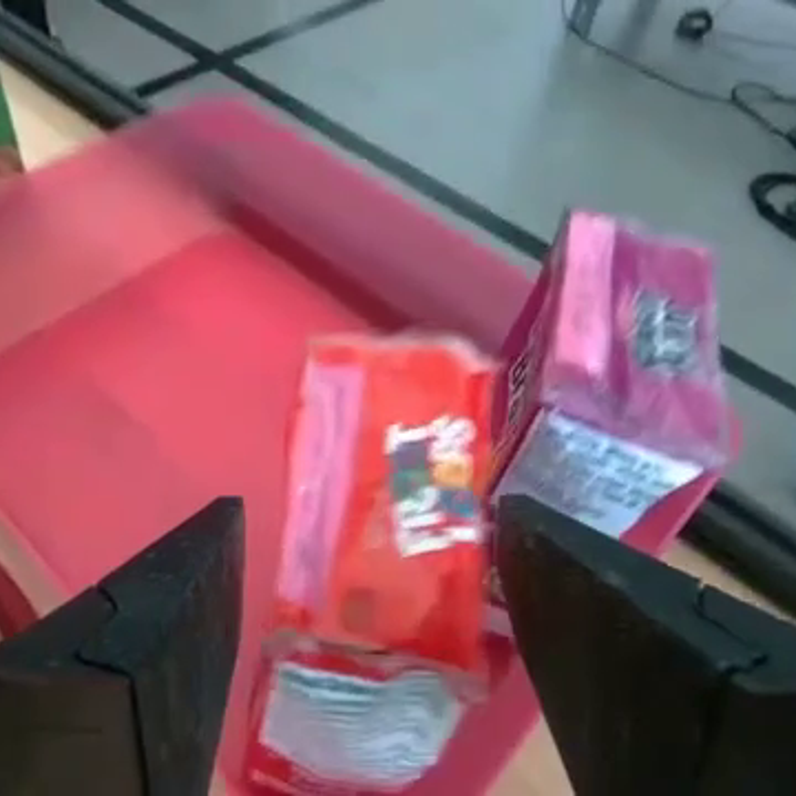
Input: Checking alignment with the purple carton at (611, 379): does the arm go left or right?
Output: right
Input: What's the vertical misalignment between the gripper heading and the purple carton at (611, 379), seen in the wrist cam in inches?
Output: up: 0.3 in
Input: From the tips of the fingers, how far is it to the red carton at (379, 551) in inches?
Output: 0.6 in
